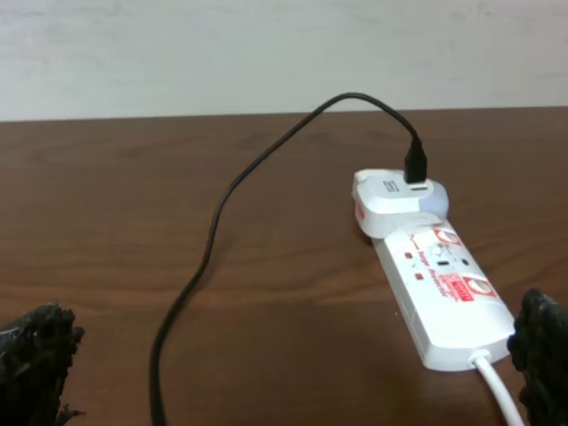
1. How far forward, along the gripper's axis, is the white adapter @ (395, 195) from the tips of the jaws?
approx. 23.5 cm
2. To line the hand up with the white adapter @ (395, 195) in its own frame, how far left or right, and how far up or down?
right 8.6 cm, then down 8.2 cm
